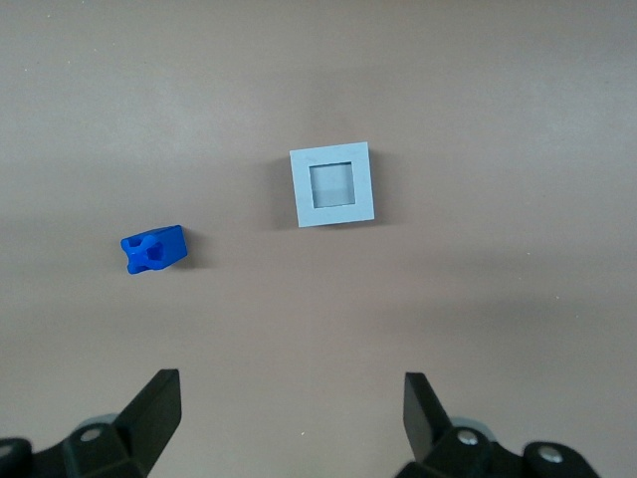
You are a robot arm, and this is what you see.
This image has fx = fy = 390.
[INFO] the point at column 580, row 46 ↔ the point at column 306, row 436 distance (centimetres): 66.6
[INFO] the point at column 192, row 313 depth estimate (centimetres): 56.4
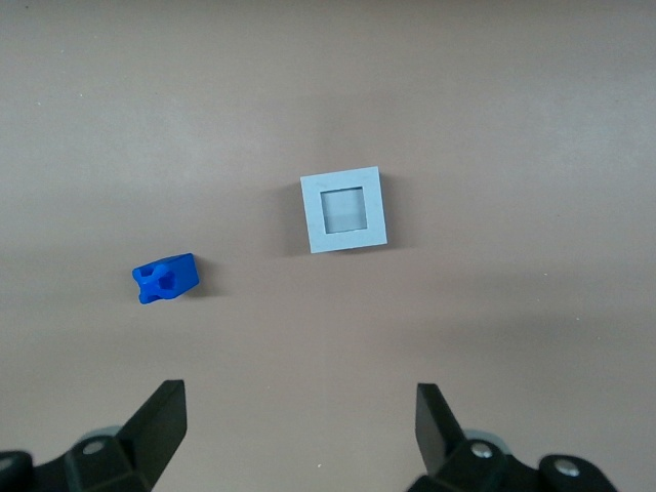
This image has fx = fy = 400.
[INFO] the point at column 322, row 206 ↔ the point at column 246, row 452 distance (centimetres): 39.4
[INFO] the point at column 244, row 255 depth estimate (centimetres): 55.2
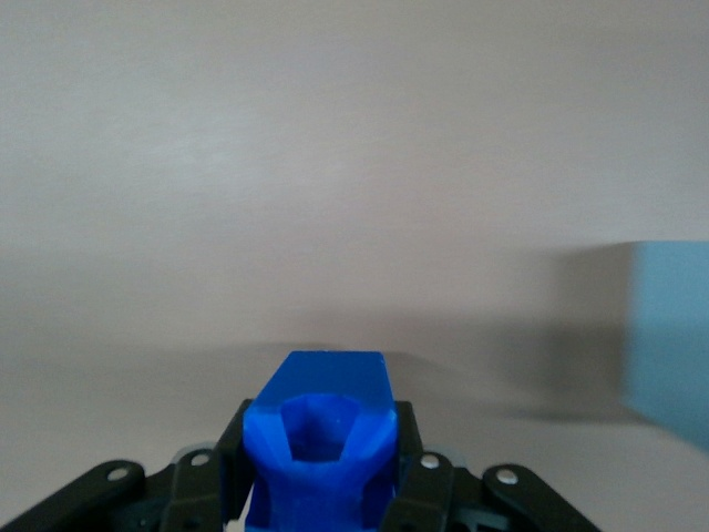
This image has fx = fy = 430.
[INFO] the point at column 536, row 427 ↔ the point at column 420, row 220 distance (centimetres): 13.4
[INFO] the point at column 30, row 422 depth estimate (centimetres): 24.3
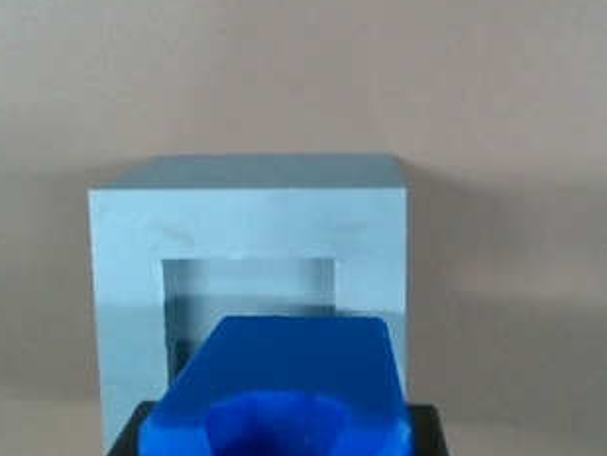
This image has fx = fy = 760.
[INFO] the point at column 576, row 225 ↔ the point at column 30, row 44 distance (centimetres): 22.0
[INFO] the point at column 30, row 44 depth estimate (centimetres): 28.7
